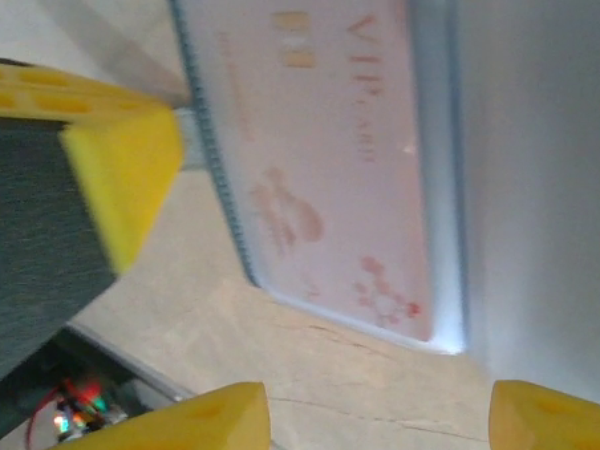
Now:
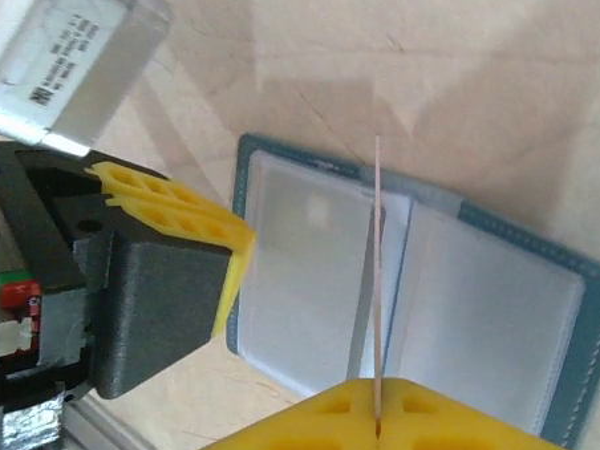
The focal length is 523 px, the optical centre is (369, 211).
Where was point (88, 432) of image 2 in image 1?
[166, 408]
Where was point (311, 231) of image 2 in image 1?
[297, 77]
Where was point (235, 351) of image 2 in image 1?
[267, 291]
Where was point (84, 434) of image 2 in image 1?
[164, 411]
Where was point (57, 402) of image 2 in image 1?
moved
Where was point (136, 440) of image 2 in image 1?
hidden
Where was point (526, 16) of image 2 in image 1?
out of view
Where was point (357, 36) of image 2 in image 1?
out of view
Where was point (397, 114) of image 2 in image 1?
out of view
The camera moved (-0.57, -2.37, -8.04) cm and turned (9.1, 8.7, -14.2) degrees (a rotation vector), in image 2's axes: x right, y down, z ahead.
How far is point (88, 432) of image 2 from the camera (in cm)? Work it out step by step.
Same point in image 1: (166, 408)
Lens distortion: small
With the camera's turn undone = (166, 408) rotated by (-9.1, -8.7, 14.2) degrees = (-13, 453)
Disparity in x = -13 - 88 = -101 px
Pixels from centre = -13 - 369 = -382 px
Depth = (focal length · move right - pixels from centre · move ahead) / disparity = (523 · (-0.57) - (-382) · (-8.04)) / (-101) = (-298.11 - 3071.28) / (-101) = -3369.39 / (-101) = 33.4 cm
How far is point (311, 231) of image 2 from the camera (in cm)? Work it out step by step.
Same point in image 1: (297, 77)
Lens distortion: small
With the camera's turn undone = (297, 77) rotated by (-9.1, -8.7, 14.2) degrees = (243, 136)
Disparity in y = 136 - 231 = -95 px
Pixels from centre = 136 - 211 = -75 px
Depth = (focal length · move down - pixels from centre · move ahead) / disparity = (523 · (-2.37) - (-75) · (-8.04)) / (-95) = (-1239.51 - 603) / (-95) = -1842.51 / (-95) = 19.4 cm
